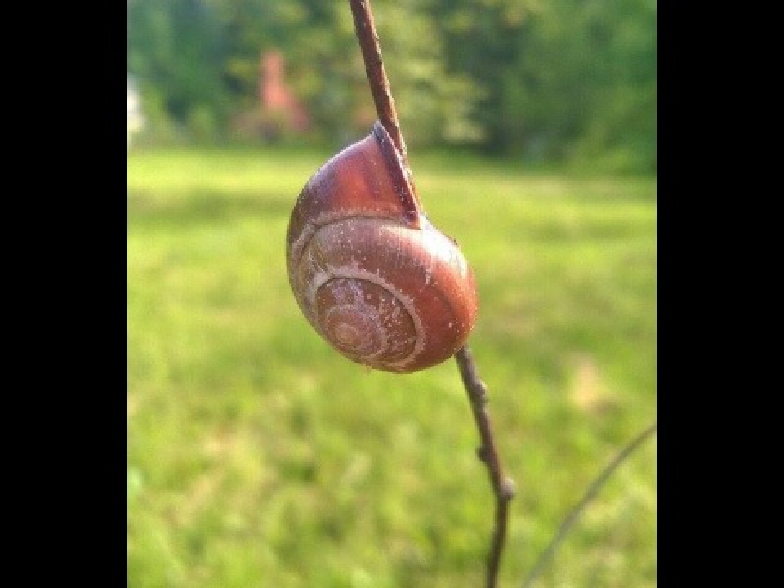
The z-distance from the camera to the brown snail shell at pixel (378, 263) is 4.3in.
